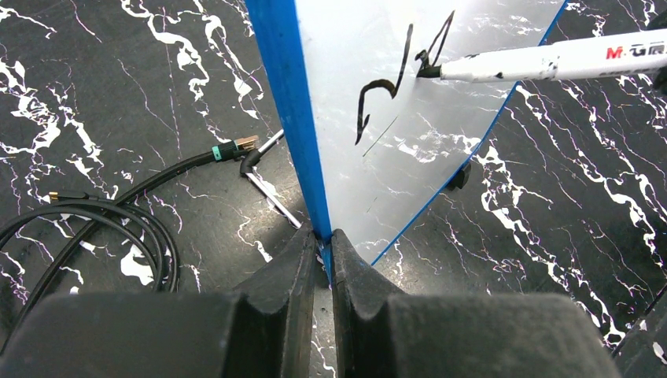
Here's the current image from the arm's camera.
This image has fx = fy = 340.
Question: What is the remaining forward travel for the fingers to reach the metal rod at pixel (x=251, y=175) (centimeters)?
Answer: 13.0 cm

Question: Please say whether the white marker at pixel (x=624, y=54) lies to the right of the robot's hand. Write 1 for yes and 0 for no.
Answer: 1

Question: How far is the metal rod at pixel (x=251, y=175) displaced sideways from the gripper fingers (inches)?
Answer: left 2.7 in

